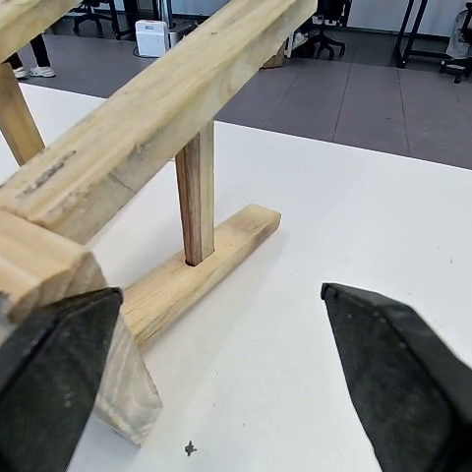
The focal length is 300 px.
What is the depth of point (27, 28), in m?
0.219
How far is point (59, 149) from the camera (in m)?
0.114
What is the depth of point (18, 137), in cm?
26.0
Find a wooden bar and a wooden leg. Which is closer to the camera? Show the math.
Wooden bar: at (81, 181), depth ≈ 10.7 cm
Wooden leg: at (0, 88), depth ≈ 23.6 cm
Compare the depths: 10.7 < 23.6
Closer: wooden bar
